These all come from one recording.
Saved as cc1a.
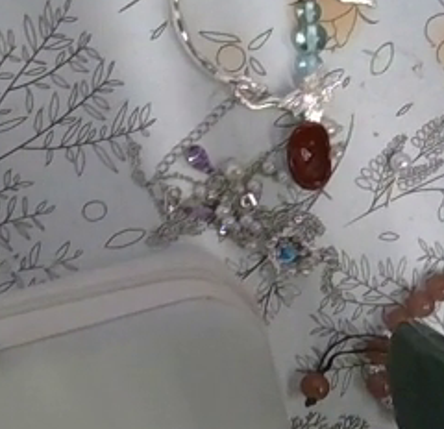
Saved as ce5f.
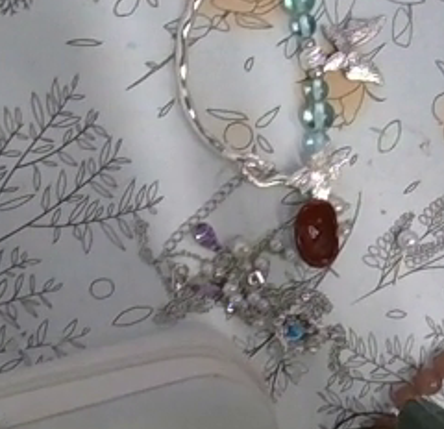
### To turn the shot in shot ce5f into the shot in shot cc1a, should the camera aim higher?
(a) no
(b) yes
a

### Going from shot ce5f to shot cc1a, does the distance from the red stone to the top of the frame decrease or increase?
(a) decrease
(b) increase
a

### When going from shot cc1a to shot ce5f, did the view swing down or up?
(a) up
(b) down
a

